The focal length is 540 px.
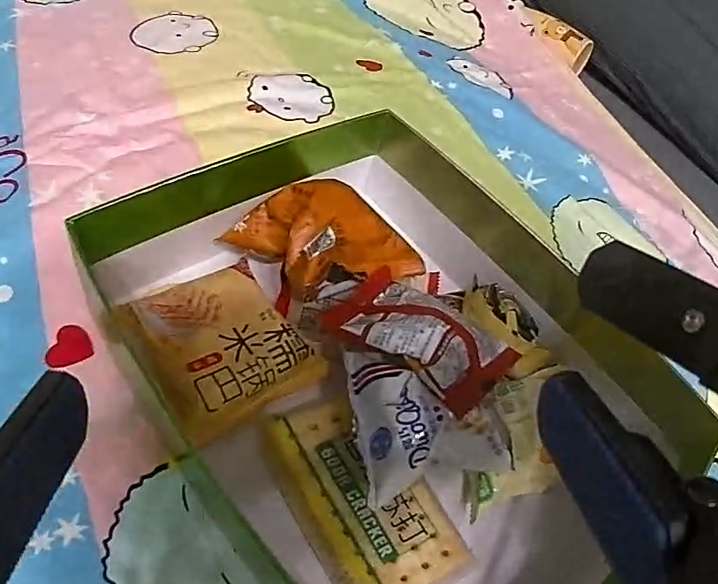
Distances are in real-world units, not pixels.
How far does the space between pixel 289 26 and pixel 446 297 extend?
347mm

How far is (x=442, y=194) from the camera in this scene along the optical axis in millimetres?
305

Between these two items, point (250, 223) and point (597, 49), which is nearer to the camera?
point (250, 223)

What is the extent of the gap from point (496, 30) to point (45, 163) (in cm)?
54.6

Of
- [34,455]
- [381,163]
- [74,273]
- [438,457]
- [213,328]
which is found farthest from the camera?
[381,163]

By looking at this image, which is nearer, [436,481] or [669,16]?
[436,481]

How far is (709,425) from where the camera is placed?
22.3 cm

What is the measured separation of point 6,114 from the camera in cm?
32.2

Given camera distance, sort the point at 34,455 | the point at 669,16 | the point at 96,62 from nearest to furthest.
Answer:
the point at 34,455
the point at 96,62
the point at 669,16

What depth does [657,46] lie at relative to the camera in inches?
22.26

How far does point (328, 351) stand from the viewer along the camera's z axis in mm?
254

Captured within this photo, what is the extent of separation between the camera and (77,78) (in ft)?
1.18

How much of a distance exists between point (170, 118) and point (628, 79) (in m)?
0.57

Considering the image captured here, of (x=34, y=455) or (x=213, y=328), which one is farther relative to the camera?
(x=213, y=328)

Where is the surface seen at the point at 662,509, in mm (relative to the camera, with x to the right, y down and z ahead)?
(47, 35, 70)

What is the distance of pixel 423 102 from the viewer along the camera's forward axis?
0.46 meters

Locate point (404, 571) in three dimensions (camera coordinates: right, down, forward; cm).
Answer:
(2.0, 11.6, 20.4)

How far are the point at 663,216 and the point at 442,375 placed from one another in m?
0.38

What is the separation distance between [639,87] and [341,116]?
1.470 feet

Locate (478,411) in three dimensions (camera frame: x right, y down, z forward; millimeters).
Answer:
(48, 49, 213)

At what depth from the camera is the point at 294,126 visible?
382 millimetres

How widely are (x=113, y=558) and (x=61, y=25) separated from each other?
0.45 metres

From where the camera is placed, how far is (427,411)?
8.07 inches
